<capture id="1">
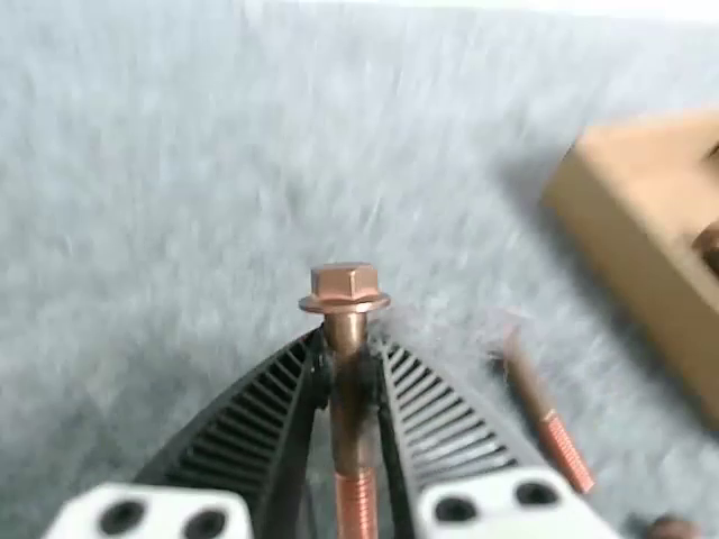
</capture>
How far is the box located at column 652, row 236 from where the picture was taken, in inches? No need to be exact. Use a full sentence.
From the viewpoint of this photo, the box located at column 652, row 236 is 9 in away.
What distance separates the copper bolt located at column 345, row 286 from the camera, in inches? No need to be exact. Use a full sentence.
The copper bolt located at column 345, row 286 is at a depth of 5 in.
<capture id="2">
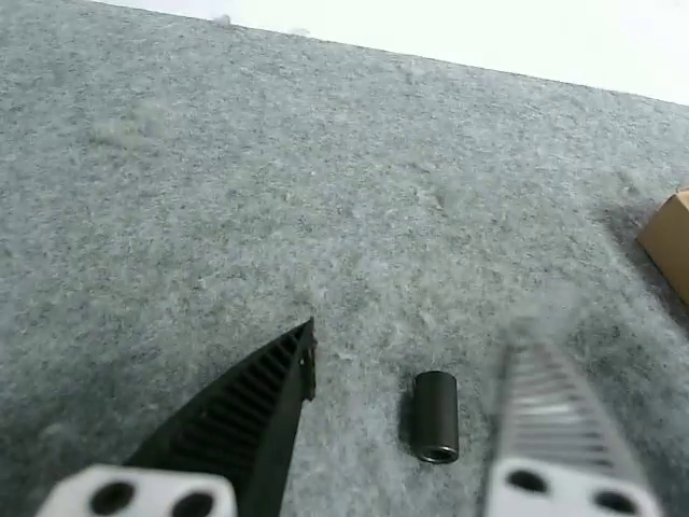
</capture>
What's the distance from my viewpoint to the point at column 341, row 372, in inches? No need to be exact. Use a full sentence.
The camera sees the point at column 341, row 372 at a depth of 8 in.
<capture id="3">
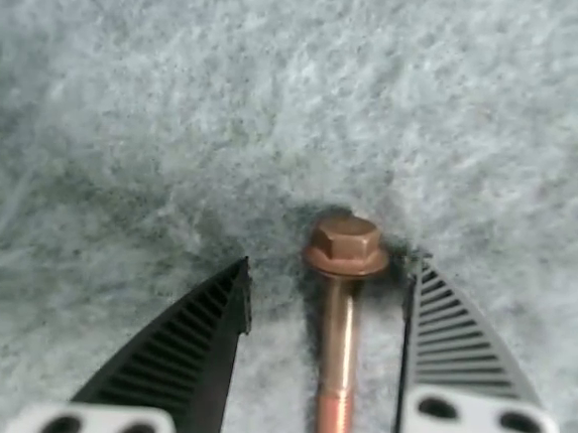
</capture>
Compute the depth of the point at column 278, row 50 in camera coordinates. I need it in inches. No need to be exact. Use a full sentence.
The point at column 278, row 50 appears at a camera distance of 4 in.
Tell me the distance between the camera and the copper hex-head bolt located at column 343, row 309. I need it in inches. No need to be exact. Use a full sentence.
Measured from the camera, the copper hex-head bolt located at column 343, row 309 is 5 in away.
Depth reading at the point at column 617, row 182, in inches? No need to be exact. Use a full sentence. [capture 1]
Relative to the camera, the point at column 617, row 182 sits at a depth of 9 in.
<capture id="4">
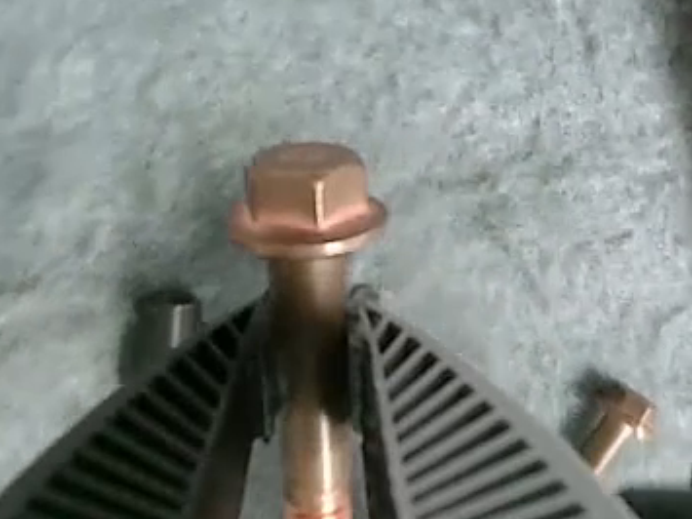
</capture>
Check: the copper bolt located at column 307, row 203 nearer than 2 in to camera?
No
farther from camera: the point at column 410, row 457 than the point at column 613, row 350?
No
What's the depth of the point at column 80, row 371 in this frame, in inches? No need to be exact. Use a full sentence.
The depth of the point at column 80, row 371 is 10 in.
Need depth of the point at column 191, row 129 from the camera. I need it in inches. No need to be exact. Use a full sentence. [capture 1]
The camera is separated from the point at column 191, row 129 by 10 in.
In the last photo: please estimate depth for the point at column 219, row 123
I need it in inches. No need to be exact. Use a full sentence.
Seen from the camera, the point at column 219, row 123 lies at a depth of 9 in.
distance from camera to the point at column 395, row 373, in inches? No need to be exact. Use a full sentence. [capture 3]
The point at column 395, row 373 appears at a camera distance of 5 in.
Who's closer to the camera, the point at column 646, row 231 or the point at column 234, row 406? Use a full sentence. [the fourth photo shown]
Depth-wise, of the point at column 646, row 231 and the point at column 234, row 406, the nearer is the point at column 234, row 406.
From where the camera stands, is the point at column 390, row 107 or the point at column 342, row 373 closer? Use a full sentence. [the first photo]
Looking at the point at column 390, row 107 and the point at column 342, row 373, the camera sits closer to the point at column 342, row 373.
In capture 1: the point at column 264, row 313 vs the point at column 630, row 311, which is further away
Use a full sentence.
Checking the point at column 264, row 313 against the point at column 630, row 311, the farther from the camera turns out to be the point at column 630, row 311.
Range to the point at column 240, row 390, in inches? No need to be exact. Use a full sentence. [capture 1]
From where the picture was taken, the point at column 240, row 390 is about 4 in away.
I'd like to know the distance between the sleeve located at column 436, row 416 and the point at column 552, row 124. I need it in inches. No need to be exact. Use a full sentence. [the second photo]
The straight-line distance between the sleeve located at column 436, row 416 and the point at column 552, row 124 is 11 in.
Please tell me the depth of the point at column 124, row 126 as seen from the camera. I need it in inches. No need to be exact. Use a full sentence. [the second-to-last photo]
Measured from the camera, the point at column 124, row 126 is 4 in away.
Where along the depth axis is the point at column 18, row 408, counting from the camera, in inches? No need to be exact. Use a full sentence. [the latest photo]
Along the camera's viewing axis, the point at column 18, row 408 is 10 in out.
